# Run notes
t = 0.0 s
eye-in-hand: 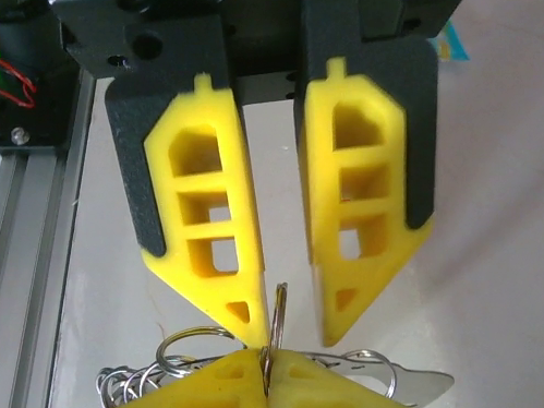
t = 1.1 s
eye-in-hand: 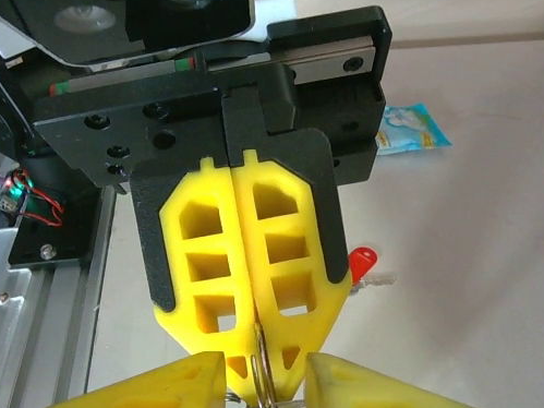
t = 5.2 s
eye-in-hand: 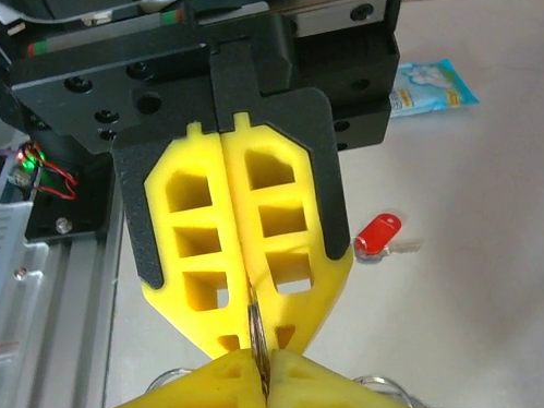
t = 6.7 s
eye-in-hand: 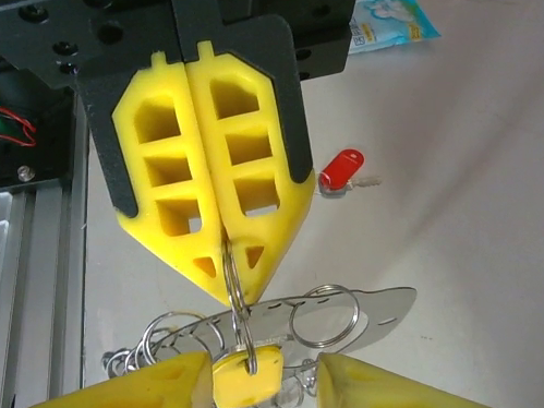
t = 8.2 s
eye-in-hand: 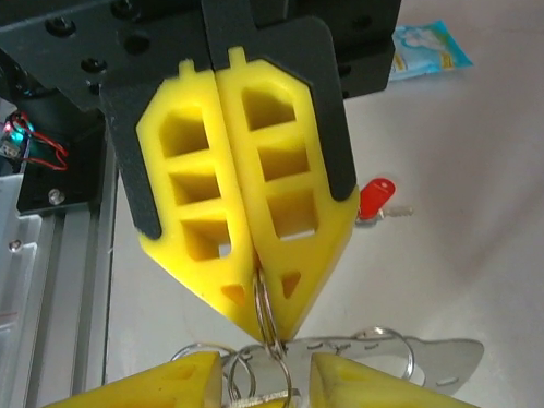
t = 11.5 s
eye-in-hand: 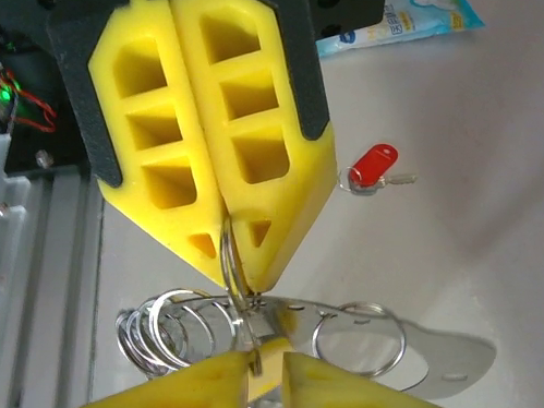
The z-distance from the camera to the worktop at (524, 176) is 33.4 cm.
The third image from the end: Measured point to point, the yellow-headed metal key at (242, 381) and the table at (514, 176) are 33.6 cm apart.
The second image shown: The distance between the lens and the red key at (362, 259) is 37.1 cm.
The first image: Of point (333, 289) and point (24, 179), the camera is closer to point (333, 289).
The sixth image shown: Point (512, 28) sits 43.5 cm from the camera.
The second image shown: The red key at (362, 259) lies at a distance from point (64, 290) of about 25.3 cm.
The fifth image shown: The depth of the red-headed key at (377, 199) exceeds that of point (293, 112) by 25.8 cm.
